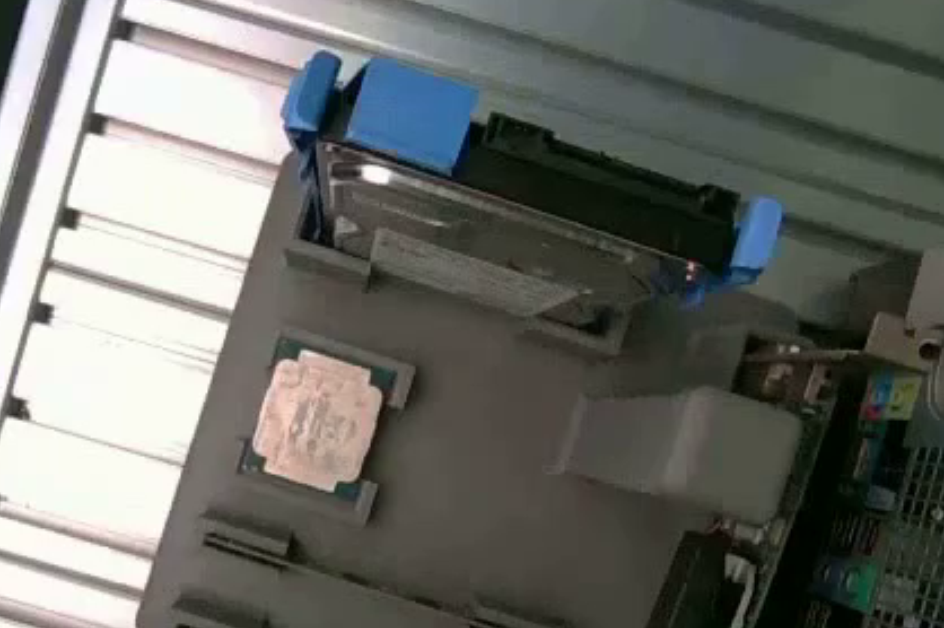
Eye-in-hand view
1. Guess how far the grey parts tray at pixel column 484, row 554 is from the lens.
The grey parts tray at pixel column 484, row 554 sits about 34.9 centimeters away.
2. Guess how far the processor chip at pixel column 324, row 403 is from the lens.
The processor chip at pixel column 324, row 403 sits about 33.6 centimeters away.
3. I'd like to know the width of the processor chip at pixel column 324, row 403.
I'd put it at 4.3 centimeters.
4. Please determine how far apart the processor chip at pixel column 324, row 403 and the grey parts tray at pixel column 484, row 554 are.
~8.7 centimeters
